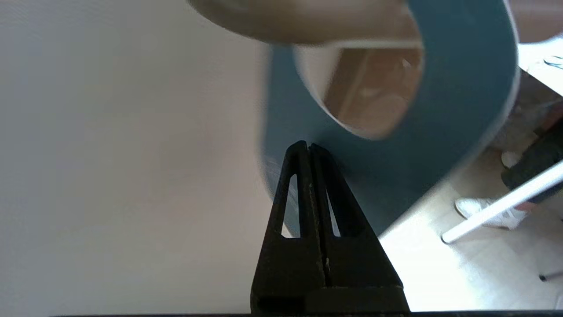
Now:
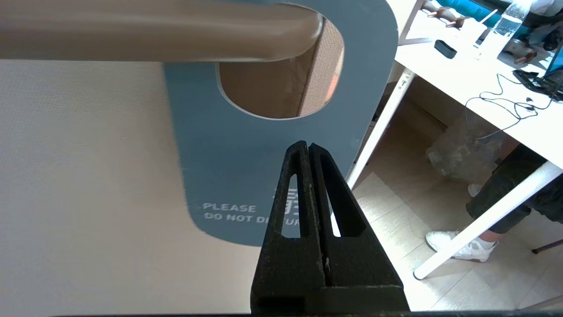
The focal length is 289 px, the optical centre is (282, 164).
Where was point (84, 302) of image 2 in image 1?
[181, 253]
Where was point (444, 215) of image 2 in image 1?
[474, 182]
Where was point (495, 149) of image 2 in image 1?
[537, 117]
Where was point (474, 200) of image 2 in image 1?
[511, 170]
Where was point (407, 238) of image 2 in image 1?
[436, 204]
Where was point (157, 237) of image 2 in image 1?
[258, 199]
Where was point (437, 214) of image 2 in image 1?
[468, 181]
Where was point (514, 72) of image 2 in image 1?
out of view
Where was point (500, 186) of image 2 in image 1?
[544, 156]
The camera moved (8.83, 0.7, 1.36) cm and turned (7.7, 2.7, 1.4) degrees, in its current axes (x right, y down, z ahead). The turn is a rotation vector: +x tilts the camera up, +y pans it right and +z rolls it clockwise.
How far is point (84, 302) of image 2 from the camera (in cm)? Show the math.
Match in image 1: (181, 253)
Lens distortion: small
With the camera's turn undone = (181, 253) rotated by (-7.7, -2.7, -1.4) degrees = (162, 303)
Shift in x = 162 - 84 = 78 px
Pixels from centre = 162 - 282 = -120 px
Depth = (focal length * move right - pixels from centre * move ahead) / shift = (289 * 8.83 - (-120) * 1.36) / 78 = (2551.87 - (-163.2)) / 78 = 2715.07 / 78 = 34.8 cm
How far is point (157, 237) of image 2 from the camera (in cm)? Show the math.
Match in image 1: (258, 199)
Lens distortion: small
With the camera's turn undone = (258, 199) rotated by (-7.7, -2.7, -1.4) degrees = (245, 240)
Shift in x = 245 - 157 = 88 px
Pixels from centre = 245 - 282 = -37 px
Depth = (focal length * move right - pixels from centre * move ahead) / shift = (289 * 8.83 - (-37) * 1.36) / 88 = (2551.87 - (-50.32)) / 88 = 2602.19 / 88 = 29.6 cm
